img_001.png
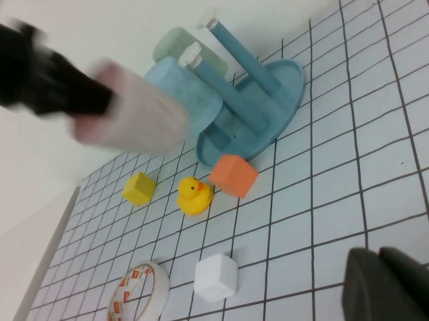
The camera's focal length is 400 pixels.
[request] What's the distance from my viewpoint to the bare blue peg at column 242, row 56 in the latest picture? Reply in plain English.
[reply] The bare blue peg at column 242, row 56 in the latest picture appears at a camera distance of 52.6 centimeters.
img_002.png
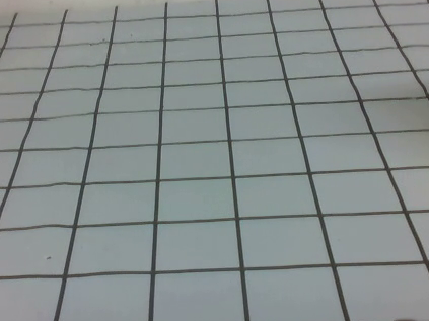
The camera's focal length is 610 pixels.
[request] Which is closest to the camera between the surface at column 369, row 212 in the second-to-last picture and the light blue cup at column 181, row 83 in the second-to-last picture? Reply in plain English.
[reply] Of the surface at column 369, row 212 in the second-to-last picture and the light blue cup at column 181, row 83 in the second-to-last picture, nearest the camera position is the surface at column 369, row 212 in the second-to-last picture.
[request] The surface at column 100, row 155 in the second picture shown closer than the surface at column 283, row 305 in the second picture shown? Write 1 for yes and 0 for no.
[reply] 0
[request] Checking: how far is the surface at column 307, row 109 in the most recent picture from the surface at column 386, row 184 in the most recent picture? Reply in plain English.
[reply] The direct distance between the surface at column 307, row 109 in the most recent picture and the surface at column 386, row 184 in the most recent picture works out to 9.6 centimeters.
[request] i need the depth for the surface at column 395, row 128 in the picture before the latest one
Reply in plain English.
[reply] Seen from the camera, the surface at column 395, row 128 in the picture before the latest one lies at a depth of 37.5 centimeters.
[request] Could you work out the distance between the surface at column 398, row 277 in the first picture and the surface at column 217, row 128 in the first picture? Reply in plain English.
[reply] Going straight from the surface at column 398, row 277 in the first picture to the surface at column 217, row 128 in the first picture covers 48.2 centimeters.
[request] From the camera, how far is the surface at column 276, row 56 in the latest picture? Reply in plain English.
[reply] Looking through the camera, the surface at column 276, row 56 in the latest picture is about 53.1 centimeters away.
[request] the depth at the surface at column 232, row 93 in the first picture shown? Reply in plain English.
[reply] The distance from the camera to the surface at column 232, row 93 in the first picture shown is 49.9 centimeters.
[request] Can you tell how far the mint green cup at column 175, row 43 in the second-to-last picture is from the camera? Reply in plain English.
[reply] Judging by eye, the mint green cup at column 175, row 43 in the second-to-last picture is 53.1 centimeters from the camera.
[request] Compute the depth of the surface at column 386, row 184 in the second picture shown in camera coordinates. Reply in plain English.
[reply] The depth of the surface at column 386, row 184 in the second picture shown is 39.3 centimeters.
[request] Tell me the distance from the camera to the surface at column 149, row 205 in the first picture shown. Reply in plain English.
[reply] The surface at column 149, row 205 in the first picture shown sits 63.8 centimeters from the camera.
